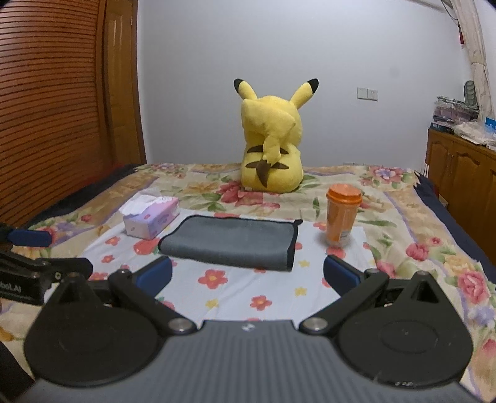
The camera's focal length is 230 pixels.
1. What's the depth of the yellow plush toy located at x=271, y=167 in this frame?
31.0 inches
2. The tissue box located at x=147, y=224 is how far from the camera?
20.3 inches
3. Check whether the width of the tissue box located at x=147, y=224 is under 1 inch.
No
